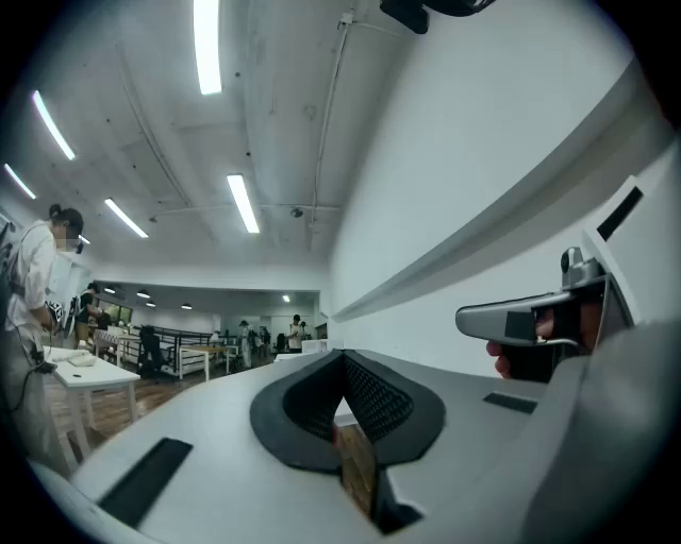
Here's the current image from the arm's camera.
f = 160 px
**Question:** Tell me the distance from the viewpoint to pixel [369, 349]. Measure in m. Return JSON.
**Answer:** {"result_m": 1.73}

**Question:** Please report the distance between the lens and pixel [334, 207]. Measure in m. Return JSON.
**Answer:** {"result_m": 2.46}

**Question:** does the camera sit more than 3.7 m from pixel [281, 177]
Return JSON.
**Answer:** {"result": false}

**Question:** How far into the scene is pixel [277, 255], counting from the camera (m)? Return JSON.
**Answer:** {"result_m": 3.60}

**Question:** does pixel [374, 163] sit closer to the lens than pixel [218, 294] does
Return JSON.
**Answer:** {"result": true}

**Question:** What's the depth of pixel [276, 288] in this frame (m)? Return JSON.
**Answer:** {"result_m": 3.34}

